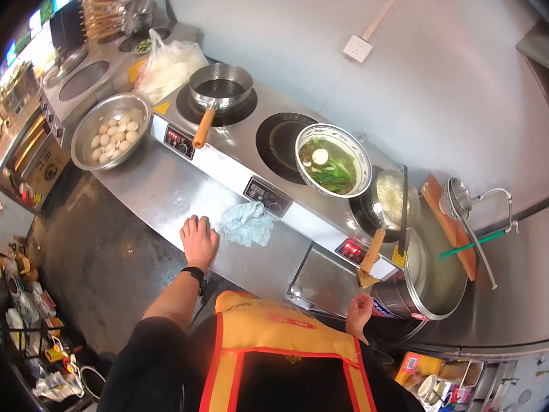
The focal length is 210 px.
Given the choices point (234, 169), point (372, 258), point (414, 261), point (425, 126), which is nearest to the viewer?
point (372, 258)

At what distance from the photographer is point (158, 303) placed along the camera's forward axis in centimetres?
32.7

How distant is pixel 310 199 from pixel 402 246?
1.019 ft

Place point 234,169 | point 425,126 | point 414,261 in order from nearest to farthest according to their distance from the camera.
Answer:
point 234,169
point 425,126
point 414,261

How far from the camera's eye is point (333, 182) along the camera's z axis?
552 millimetres

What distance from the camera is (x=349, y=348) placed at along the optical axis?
0.829ft

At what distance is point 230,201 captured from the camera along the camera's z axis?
0.665 m

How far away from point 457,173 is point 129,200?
1.524m

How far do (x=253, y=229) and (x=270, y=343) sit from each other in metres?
0.419

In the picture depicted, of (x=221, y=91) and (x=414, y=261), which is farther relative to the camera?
(x=414, y=261)

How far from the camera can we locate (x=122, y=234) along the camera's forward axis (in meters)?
1.235

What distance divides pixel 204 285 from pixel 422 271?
1.351 m

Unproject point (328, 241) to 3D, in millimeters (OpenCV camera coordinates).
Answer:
(178, 116, 677)

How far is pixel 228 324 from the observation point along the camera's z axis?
265 millimetres

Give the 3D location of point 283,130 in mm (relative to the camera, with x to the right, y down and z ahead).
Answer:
(27, -248, 663)

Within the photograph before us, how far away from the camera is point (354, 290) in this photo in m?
0.675

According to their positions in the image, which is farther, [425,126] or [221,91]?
[425,126]

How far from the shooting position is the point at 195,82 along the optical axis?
0.552 metres

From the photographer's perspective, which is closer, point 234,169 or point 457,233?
point 234,169

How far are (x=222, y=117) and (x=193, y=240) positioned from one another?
42.3cm

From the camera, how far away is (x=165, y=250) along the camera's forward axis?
4.108ft

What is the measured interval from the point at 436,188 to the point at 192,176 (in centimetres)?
111.2

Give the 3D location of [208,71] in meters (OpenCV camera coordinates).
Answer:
(-0.219, -0.425, 0.549)
